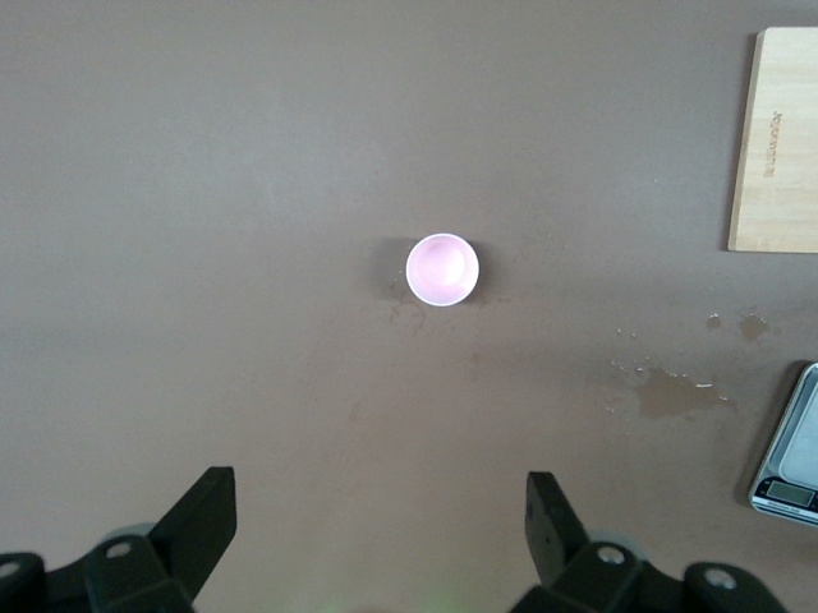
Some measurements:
Suppose the planner mirrors the frame horizontally. Which side, right or left, holds the scale at <785, 485>?
Options: right | left
left
Compared with panning right, does panning the camera left carry less or more chance of the scale at <785, 485> blocking the middle of the view?
Options: more | less
less
